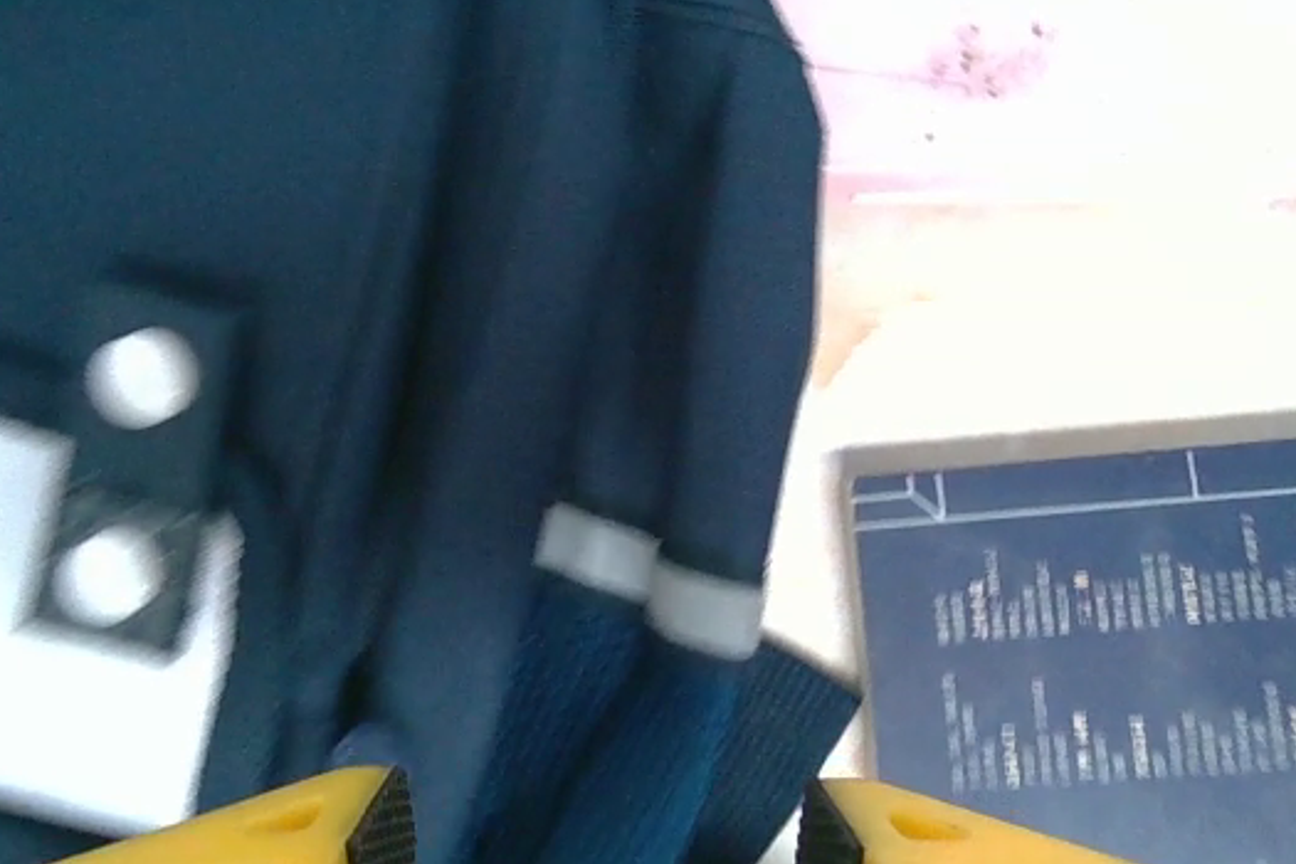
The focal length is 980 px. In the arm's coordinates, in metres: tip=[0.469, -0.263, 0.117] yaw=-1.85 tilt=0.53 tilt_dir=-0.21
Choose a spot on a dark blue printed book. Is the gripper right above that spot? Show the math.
Dark blue printed book: at (1139, 655)
Spot straight below the gripper: (623, 700)
Offset right in the image ≈ 0.102 m
Offset up in the image ≈ 0.005 m
Image right, in the arm's axes = (cos(yaw), sin(yaw)) = (cos(-1.85), sin(-1.85)) = (-0.276, -0.961)
Image up, in the arm's axes = (-sin(yaw), cos(yaw)) = (0.961, -0.276)
Move = offset right · image right + offset up · image up = 0.102 · (-0.276, -0.961) + 0.005 · (0.961, -0.276) = (-0.023, -0.099) m
Goal = tip + move = (0.469, -0.263) + (-0.023, -0.099) = (0.446, -0.362) m
Distance to move = √((-0.023)² + (-0.099)²) = 0.102 m
Lined up (within 0.02 m)? 0.102 ≥ 0.02, so no
